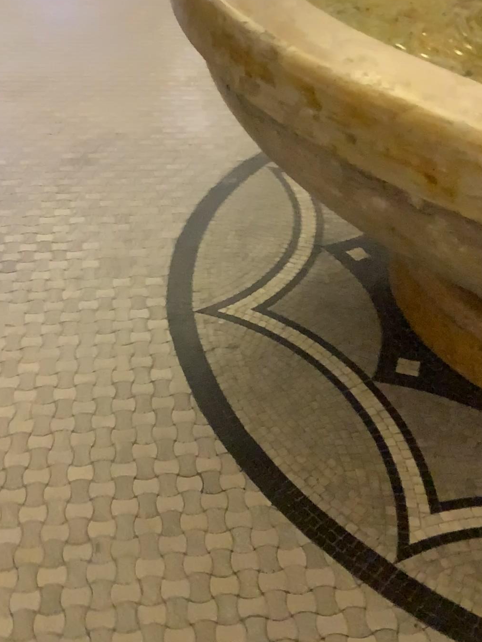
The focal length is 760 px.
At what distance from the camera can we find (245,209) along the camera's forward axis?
2079 mm

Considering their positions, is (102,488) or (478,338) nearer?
(102,488)

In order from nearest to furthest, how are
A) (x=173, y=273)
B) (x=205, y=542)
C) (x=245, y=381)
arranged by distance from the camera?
(x=205, y=542) < (x=245, y=381) < (x=173, y=273)

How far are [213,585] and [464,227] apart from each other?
717 millimetres

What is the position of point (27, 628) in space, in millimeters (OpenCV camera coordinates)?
(-328, 470, 1171)

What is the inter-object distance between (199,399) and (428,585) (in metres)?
0.55

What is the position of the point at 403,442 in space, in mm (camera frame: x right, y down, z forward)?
(314, 234, 1499)

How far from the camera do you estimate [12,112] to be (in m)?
2.44

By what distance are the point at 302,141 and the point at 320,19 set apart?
6.9 inches

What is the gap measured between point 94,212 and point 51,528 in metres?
0.98

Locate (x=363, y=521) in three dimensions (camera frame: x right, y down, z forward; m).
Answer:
(0.21, 0.35, 1.35)

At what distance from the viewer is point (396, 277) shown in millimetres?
1829

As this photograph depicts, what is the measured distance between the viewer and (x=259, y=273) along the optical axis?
1871 millimetres

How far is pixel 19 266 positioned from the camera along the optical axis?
6.01ft

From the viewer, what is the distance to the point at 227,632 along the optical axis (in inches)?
46.9

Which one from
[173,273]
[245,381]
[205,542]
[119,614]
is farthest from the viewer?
[173,273]

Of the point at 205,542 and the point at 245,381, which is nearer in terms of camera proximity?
the point at 205,542

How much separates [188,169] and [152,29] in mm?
1140

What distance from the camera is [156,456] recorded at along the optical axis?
1.44 metres

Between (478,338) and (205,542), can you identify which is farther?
(478,338)

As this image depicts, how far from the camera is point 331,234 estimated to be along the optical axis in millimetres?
2023

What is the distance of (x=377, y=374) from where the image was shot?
5.36ft

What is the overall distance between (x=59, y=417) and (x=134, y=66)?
1.73 meters
